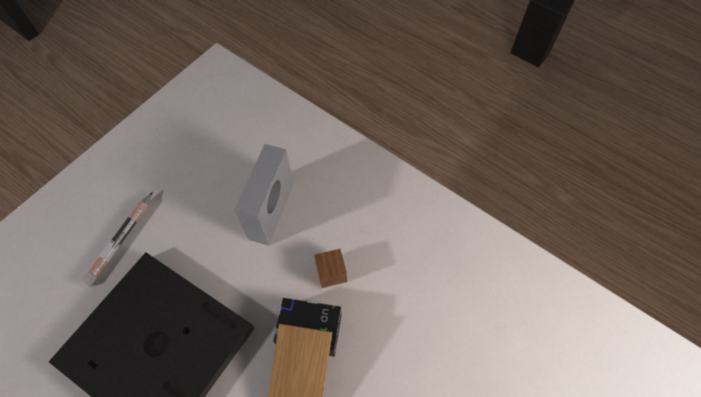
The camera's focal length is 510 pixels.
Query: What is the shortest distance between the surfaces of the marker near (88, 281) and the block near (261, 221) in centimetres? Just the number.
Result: 14
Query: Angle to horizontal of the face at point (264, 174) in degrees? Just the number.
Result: 0
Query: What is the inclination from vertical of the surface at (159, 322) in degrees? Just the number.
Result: 90
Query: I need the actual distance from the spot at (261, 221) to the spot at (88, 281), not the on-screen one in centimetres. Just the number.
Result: 22
